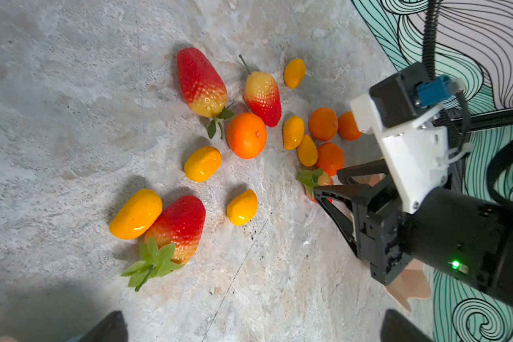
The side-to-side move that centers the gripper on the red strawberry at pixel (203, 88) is 43 mm to the left.
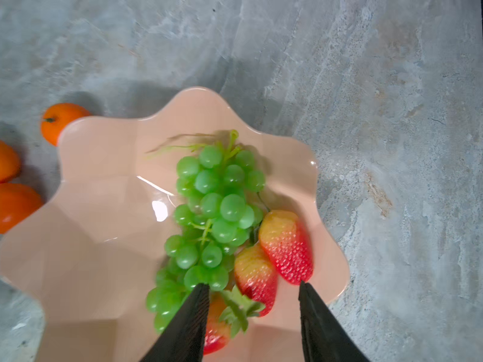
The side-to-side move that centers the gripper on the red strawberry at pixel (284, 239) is 28 mm to the right.
